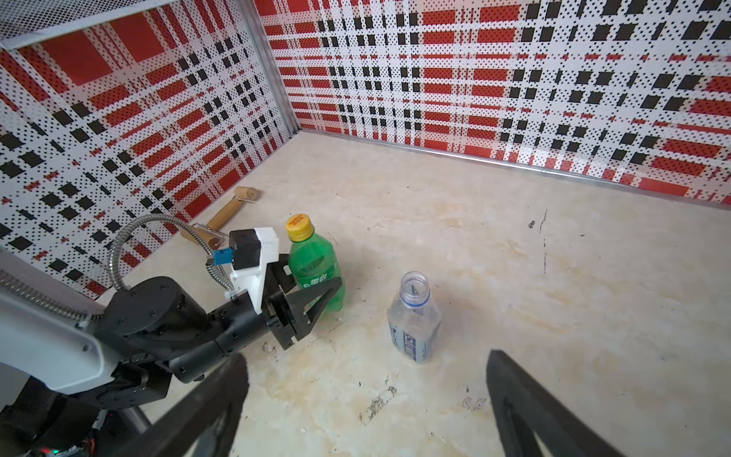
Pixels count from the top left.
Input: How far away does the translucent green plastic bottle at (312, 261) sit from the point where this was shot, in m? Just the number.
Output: 0.362
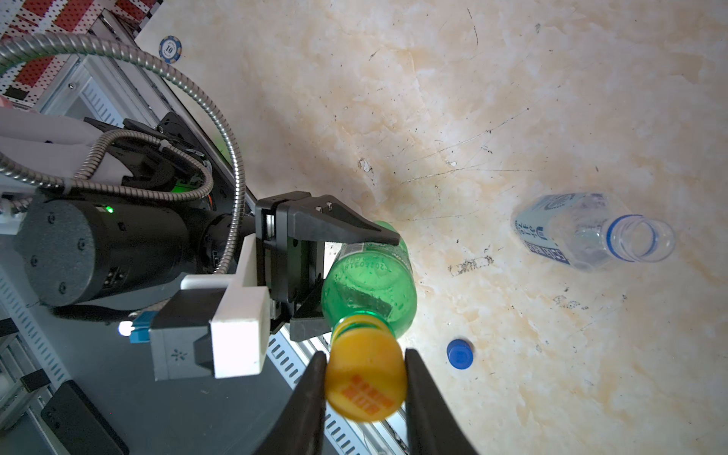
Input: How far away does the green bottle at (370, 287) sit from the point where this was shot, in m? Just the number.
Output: 0.146
